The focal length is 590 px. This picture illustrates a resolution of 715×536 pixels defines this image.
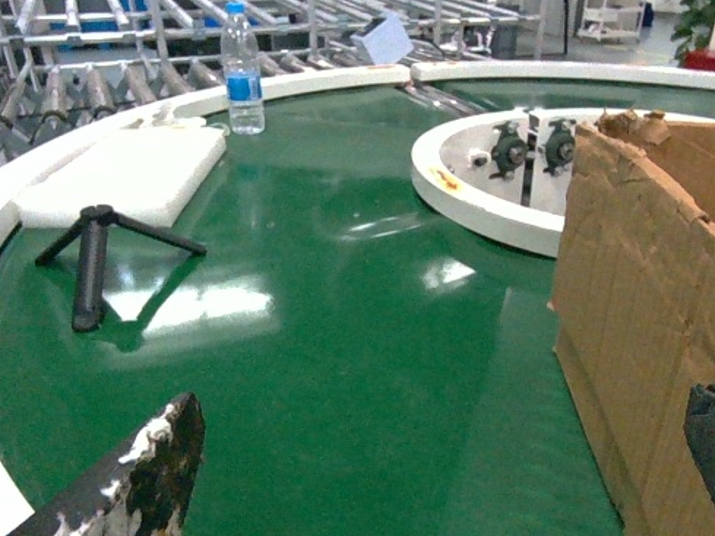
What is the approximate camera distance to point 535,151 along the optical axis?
3.487ft

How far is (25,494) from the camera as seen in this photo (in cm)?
37.8

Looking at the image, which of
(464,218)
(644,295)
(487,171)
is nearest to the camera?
(644,295)

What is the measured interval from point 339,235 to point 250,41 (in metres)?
0.504

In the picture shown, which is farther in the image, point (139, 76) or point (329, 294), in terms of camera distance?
point (139, 76)

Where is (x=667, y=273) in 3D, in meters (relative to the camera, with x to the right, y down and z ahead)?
(0.142, 0.003, 0.260)

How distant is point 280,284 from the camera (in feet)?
2.013

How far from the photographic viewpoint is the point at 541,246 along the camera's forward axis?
0.629m

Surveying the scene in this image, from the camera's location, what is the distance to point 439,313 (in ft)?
1.810

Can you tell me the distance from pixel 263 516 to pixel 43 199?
21.45 inches

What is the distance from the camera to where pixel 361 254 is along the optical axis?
2.181 ft

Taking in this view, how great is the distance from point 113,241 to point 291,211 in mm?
215

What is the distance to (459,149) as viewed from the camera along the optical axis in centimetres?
97.0

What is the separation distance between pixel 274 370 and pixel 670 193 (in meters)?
0.333

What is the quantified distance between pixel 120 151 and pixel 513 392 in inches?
27.27

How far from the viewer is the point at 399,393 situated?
0.454 meters

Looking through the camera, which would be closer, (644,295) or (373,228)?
(644,295)

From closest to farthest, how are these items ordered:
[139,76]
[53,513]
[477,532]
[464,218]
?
[53,513] < [477,532] < [464,218] < [139,76]

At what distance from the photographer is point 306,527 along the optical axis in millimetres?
353

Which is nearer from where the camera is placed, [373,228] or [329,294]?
[329,294]

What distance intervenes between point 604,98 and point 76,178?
3.577 ft

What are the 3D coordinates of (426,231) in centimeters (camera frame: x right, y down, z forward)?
(8.4, -4.4, 71.0)

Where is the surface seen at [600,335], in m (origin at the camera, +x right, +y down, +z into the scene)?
(0.149, 0.041, 0.351)
